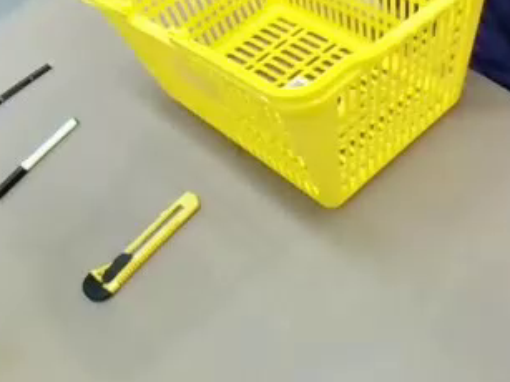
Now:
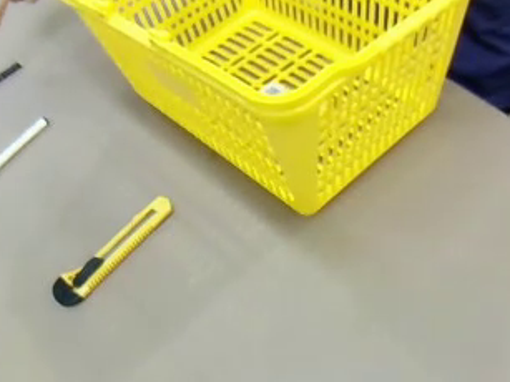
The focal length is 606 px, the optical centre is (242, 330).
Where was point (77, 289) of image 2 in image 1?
[106, 285]
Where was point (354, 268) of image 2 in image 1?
[380, 260]
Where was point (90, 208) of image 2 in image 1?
[119, 205]
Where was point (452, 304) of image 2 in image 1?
[478, 296]
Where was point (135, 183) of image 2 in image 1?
[163, 180]
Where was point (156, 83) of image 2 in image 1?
[181, 81]
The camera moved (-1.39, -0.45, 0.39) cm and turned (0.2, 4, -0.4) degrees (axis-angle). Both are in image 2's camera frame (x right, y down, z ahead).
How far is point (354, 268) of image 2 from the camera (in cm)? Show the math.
In image 1: (380, 260)
Lens distortion: small
With the camera's turn undone = (380, 260) rotated by (-0.2, -4, 0.4) degrees = (337, 264)
Parallax in x = 337 - 354 = -17 px
Pixels from centre = 337 - 242 = 95 px
Depth = (focal length * move right - pixels from centre * move ahead) / parallax = (606 * (-1.39) - 95 * 0.39) / (-17) = (-842.34 - 37.05) / (-17) = -879.39 / (-17) = 51.7 cm
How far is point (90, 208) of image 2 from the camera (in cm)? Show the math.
In image 1: (119, 205)
Lens distortion: too large to triangulate
Depth by eye ≈ 60.8 cm
